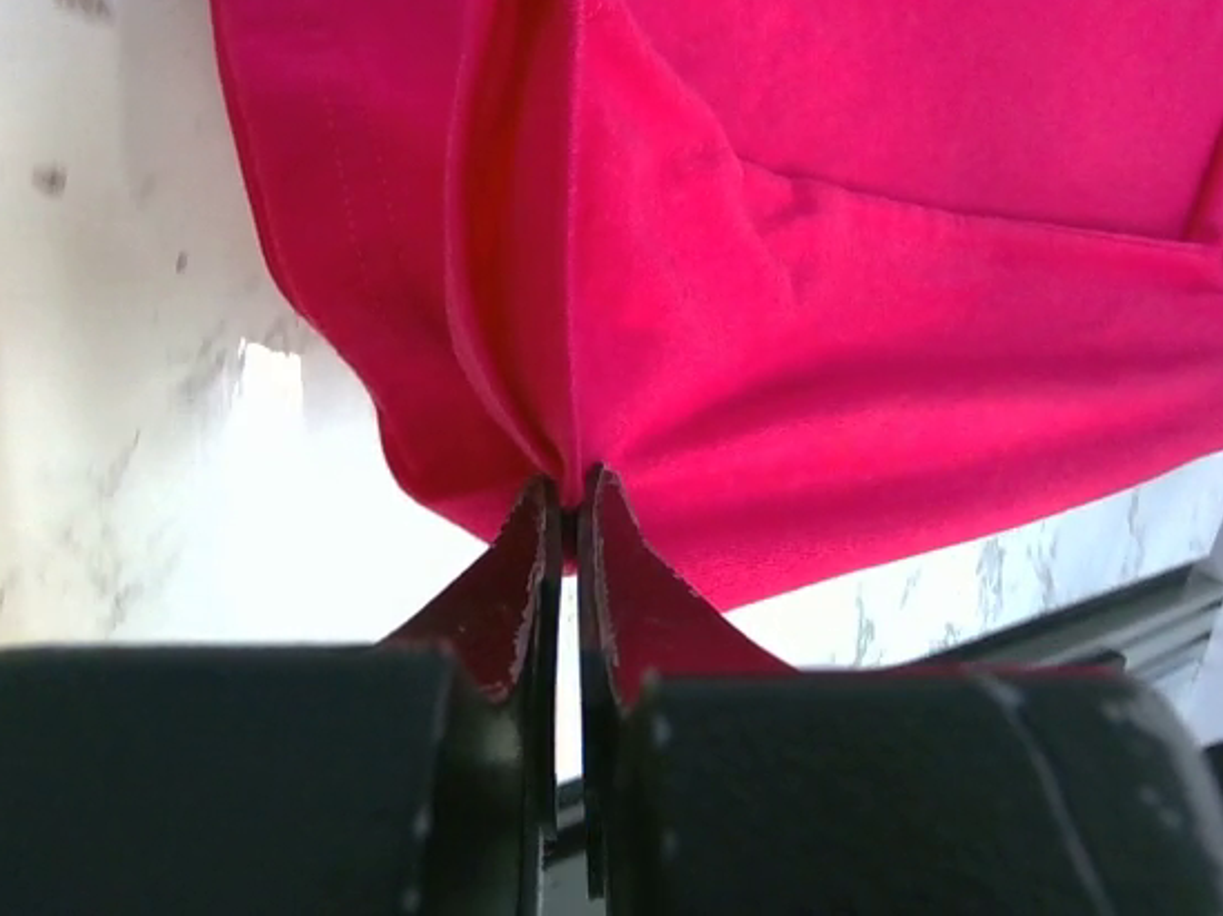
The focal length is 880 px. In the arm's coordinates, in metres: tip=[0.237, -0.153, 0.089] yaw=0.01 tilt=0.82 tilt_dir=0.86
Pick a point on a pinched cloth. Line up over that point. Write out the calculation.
Pinched cloth: at (569, 449)
Going straight down, the gripper lands at: (434, 412)
Error right in the image ≈ 0.002 m
Error up in the image ≈ 0.006 m (measured parallel to the ground, though from here the point appears below the landing spot)
Image right, in the arm's axes = (cos(yaw), sin(yaw)) = (cos(0.01), sin(0.01)) = (1.000, 0.010)
Image up, in the arm's axes = (-sin(yaw), cos(yaw)) = (-0.010, 1.000)
Move = error right * image right + error up * image up = 0.002 * (1.000, 0.010) + 0.006 * (-0.010, 1.000) = (0.002, 0.006) m
Target = tip + move = (0.237, -0.153) + (0.002, 0.006) = (0.239, -0.147) m
Distance to move = sqrt(0.002^2 + 0.006^2) = 0.006 m
Lined up before the move (within 0.02 m)? 0.006 < 0.02, so yes
